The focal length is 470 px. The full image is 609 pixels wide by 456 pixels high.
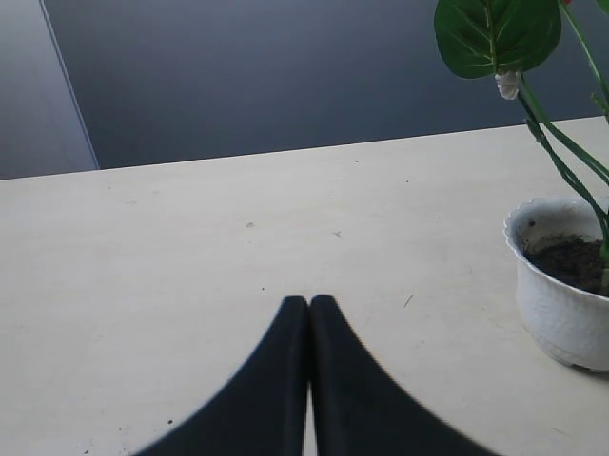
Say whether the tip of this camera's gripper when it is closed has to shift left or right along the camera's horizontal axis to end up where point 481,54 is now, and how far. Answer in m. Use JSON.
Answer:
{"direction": "right", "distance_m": 0.117}

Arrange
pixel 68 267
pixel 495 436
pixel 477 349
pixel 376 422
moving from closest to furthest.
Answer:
pixel 376 422
pixel 495 436
pixel 477 349
pixel 68 267

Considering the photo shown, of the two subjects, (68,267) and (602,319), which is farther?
(68,267)

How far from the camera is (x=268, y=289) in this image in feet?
1.44

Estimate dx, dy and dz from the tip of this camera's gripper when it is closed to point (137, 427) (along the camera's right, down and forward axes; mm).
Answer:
(-114, 119, 203)

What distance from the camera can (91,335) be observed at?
0.41 metres

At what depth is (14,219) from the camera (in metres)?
0.60

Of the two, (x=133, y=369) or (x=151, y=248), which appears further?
(x=151, y=248)

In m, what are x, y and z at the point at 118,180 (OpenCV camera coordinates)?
(-0.260, -0.037, 0.664)

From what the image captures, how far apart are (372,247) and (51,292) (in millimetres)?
321

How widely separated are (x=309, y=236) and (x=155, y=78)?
2.113 ft

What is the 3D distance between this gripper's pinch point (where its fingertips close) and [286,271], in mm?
342

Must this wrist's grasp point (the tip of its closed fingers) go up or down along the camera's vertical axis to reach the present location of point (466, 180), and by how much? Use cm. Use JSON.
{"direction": "up", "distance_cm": 6.5}

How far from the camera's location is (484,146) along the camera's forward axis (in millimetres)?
670

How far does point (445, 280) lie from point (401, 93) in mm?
668

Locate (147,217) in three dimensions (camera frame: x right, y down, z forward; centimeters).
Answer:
(-19.0, 1.2, 57.4)

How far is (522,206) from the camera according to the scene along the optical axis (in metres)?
0.38

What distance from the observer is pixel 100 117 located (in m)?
1.02

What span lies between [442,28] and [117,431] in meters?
0.35

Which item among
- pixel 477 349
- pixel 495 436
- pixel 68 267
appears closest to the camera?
pixel 495 436

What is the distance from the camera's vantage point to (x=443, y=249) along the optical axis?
18.62 inches

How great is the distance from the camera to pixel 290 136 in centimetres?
105.0

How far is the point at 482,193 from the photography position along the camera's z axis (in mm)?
564

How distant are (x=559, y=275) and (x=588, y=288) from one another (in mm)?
22

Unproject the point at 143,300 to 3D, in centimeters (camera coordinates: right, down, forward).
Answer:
(-14.9, 8.8, 44.0)

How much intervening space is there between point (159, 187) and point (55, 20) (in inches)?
20.43

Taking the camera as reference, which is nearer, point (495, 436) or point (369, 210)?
point (495, 436)
